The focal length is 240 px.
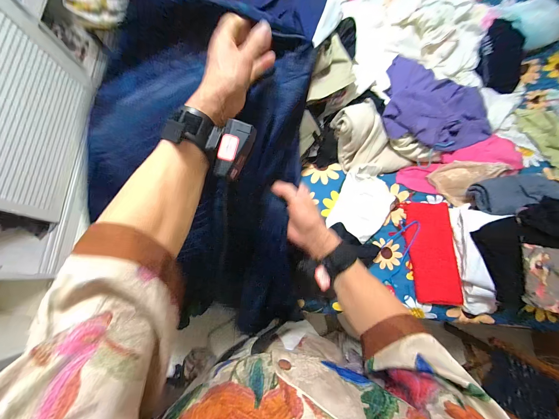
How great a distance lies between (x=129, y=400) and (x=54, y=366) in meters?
0.057

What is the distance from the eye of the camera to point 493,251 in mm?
734

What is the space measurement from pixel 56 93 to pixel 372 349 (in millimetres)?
1939

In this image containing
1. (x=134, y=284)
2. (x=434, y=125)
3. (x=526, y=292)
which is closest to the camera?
(x=134, y=284)

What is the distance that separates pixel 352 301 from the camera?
0.359 meters

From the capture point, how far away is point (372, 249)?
0.791 meters

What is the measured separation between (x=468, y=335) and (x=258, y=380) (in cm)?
134.5

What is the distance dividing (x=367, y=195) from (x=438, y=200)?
0.275 meters

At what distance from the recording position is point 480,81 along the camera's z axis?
954 mm

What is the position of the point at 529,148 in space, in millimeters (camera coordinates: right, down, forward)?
(1000, -243, 953)

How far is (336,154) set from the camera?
0.919 metres

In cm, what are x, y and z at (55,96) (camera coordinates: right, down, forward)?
(-127.5, -64.6, 135.3)

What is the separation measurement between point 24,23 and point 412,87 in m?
1.810

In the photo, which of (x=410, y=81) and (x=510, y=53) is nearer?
(x=410, y=81)

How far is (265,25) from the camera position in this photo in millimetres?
292

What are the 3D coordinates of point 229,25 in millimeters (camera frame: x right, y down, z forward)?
(-63, -234, 302)

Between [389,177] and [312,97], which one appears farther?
[389,177]

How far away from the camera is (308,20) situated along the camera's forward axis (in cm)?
69.4

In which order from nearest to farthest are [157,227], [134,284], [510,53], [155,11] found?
[134,284], [157,227], [155,11], [510,53]

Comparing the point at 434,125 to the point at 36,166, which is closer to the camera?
the point at 434,125

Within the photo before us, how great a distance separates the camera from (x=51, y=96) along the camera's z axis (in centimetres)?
133.6

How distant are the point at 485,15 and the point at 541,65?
38.6 centimetres

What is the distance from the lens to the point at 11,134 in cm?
118.2
